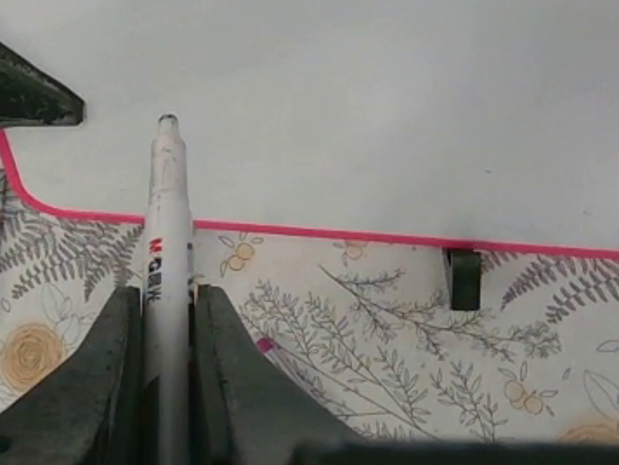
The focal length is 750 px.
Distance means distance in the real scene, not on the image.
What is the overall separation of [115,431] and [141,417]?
0.03m

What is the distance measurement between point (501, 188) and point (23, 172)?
8.47 inches

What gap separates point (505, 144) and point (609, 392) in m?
0.14

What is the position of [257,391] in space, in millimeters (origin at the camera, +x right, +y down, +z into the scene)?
(-7, 19, 93)

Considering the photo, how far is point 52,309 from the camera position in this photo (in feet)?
1.35

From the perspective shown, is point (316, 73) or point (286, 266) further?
point (286, 266)

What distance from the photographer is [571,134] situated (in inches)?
12.45

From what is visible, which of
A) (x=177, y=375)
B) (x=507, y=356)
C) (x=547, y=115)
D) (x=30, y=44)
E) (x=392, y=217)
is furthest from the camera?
(x=507, y=356)

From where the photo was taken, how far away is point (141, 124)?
0.31 m

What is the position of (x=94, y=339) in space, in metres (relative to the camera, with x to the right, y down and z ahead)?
(-0.033, 0.016, 0.110)

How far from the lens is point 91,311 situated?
41.1 cm

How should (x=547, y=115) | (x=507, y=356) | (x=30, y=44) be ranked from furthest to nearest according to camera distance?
(x=507, y=356), (x=547, y=115), (x=30, y=44)

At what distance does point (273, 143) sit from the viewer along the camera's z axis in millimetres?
319

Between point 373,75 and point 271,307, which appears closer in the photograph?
point 373,75

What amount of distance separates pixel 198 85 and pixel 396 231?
131 millimetres

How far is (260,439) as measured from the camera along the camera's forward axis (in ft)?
0.25

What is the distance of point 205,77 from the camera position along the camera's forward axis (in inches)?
11.26

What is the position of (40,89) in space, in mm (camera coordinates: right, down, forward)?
(-106, -57, 282)

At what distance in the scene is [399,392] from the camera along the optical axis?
390mm

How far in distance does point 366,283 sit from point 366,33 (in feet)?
0.54

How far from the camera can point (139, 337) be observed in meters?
0.12

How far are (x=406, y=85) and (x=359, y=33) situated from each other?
0.03 m
